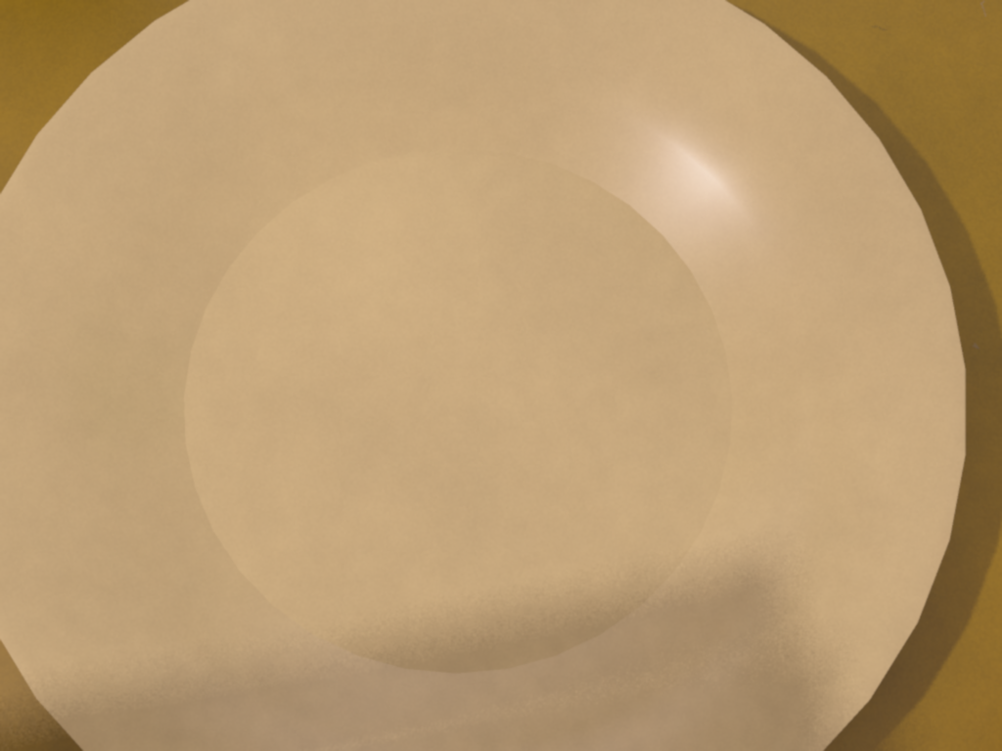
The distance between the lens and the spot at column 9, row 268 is 32.3 cm.
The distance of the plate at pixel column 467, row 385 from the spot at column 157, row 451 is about 6.5 cm.
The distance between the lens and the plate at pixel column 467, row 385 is 33.5 cm.
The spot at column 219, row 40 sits 34.1 cm from the camera.
